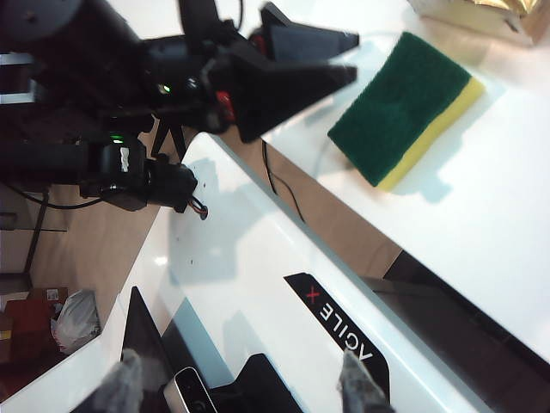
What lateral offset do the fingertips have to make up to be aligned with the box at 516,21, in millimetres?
145 to the right
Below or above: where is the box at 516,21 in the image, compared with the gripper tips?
Above
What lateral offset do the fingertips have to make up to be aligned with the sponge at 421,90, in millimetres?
107 to the right
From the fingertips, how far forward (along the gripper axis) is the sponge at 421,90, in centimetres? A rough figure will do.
23
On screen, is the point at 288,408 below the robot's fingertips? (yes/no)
Yes
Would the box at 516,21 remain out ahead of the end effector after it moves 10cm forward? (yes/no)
Yes
